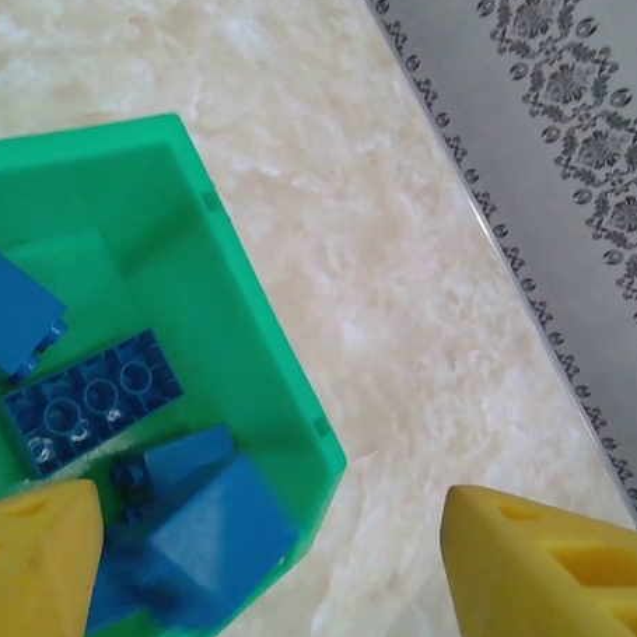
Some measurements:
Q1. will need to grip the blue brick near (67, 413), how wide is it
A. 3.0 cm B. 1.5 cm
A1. A

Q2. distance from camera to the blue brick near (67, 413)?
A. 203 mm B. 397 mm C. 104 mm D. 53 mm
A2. A

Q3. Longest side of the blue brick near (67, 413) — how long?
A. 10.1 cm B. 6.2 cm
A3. B

